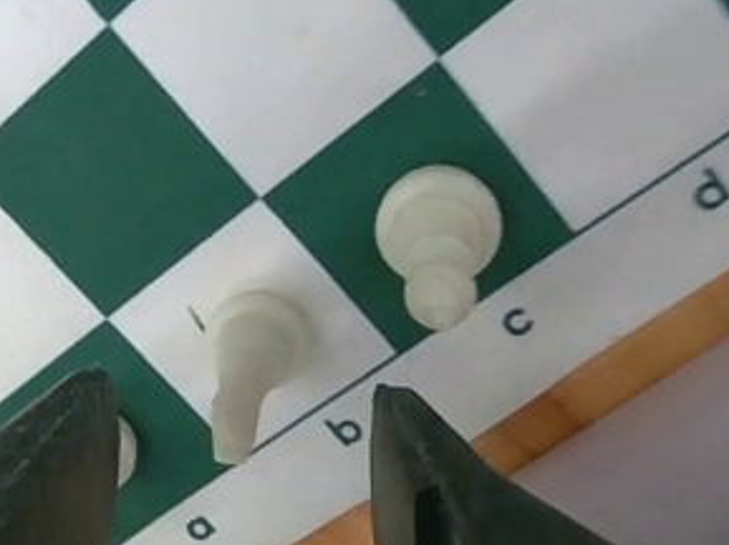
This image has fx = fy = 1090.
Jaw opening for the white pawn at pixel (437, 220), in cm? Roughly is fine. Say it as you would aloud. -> two centimetres
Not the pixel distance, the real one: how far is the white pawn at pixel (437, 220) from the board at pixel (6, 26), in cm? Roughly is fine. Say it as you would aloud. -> eight centimetres
